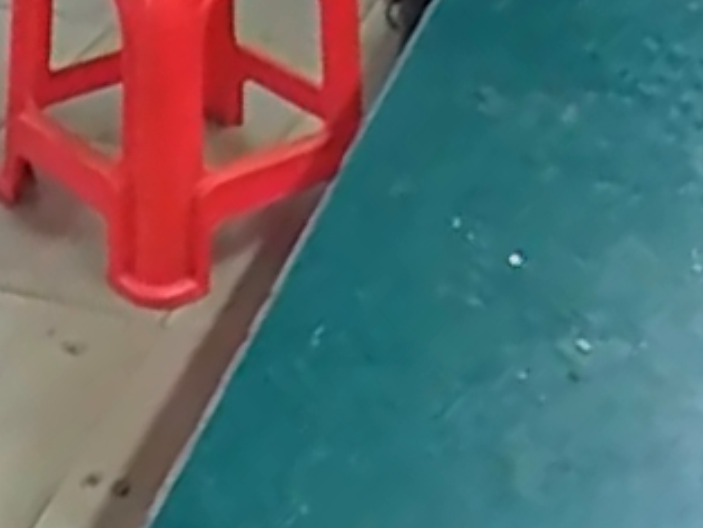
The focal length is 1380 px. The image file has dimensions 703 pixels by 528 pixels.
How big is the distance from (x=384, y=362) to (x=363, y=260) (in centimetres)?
5.5

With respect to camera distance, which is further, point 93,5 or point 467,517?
point 93,5

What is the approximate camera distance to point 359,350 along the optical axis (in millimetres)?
418

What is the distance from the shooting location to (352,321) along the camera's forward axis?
43.1cm

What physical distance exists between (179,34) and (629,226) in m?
1.081

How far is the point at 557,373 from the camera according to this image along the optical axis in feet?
1.373

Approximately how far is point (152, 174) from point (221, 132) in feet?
1.437

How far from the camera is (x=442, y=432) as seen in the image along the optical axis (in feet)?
1.281

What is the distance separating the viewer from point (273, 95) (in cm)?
192.1

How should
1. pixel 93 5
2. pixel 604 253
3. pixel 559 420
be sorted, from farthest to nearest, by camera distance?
1. pixel 93 5
2. pixel 604 253
3. pixel 559 420

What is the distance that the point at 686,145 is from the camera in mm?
544

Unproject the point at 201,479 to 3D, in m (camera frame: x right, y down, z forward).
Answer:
(-0.040, 0.057, 0.365)

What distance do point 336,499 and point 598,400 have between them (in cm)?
9.2

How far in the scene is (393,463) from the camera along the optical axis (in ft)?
1.238

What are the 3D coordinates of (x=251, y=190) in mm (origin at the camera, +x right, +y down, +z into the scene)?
(-121, -88, 1659)

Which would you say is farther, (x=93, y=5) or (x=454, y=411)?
(x=93, y=5)

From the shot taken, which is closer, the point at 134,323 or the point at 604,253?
the point at 604,253

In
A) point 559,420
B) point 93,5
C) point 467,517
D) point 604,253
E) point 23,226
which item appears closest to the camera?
point 467,517

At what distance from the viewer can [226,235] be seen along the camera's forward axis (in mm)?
1754

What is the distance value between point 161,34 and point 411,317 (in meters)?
1.127

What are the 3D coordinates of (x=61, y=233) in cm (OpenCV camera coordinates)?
(-37.2, -3.9, 175.6)

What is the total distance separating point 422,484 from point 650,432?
0.073 meters

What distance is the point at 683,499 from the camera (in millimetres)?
375
